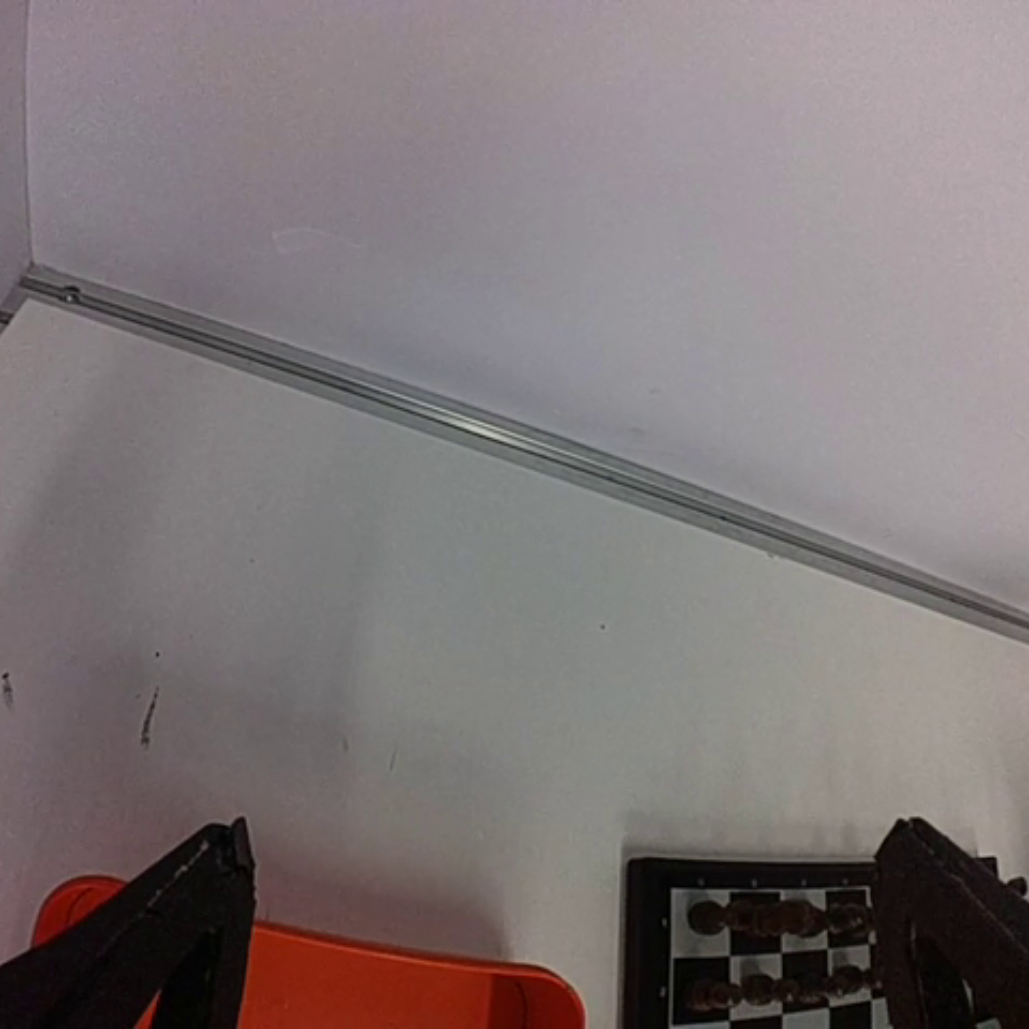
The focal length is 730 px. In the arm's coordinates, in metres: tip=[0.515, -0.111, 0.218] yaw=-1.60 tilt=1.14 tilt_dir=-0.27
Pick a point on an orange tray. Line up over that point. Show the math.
Orange tray: pixel (311, 980)
Where the gripper would land: (317, 922)
Offset right in the picture ≈ 0.000 m
Offset up in the picture ≈ -0.023 m
Picture right, in the arm's axes = (cos(yaw), sin(yaw)) = (cos(-1.60), sin(-1.60)) = (-0.029, -1.000)
Picture up, in the arm's axes = (-sin(yaw), cos(yaw)) = (1.000, -0.029)
Move = offset right · picture right + offset up · picture up = 0.000 · (-0.029, -1.000) + (-0.023) · (1.000, -0.029) = (-0.023, 0.001) m
New position = tip + move = (0.515, -0.111) + (-0.023, 0.001) = (0.492, -0.110) m
Length of the move = √((-0.023)² + 0.001²) = 0.023 m
Lined up to begin with (within 0.02 m)? 0.023 ≥ 0.02, so no
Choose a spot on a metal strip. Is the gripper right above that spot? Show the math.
Metal strip: pixel (239, 348)
Where the gripper would land: (317, 922)
Offset right in the picture ≈ -0.098 m
Offset up in the picture ≈ 0.282 m
Picture right, in the arm's axes = (cos(yaw), sin(yaw)) = (cos(-1.60), sin(-1.60)) = (-0.029, -1.000)
Picture up, in the arm's axes = (-sin(yaw), cos(yaw)) = (1.000, -0.029)
Move = offset right · picture right + offset up · picture up = -0.098 · (-0.029, -1.000) + 0.282 · (1.000, -0.029) = (0.285, 0.090) m
New position = tip + move = (0.515, -0.111) + (0.285, 0.090) = (0.800, -0.021) m
Length of the move = √(0.285² + 0.090²) = 0.299 m
Lined up (within 0.02 m)? 0.299 ≥ 0.02, so no
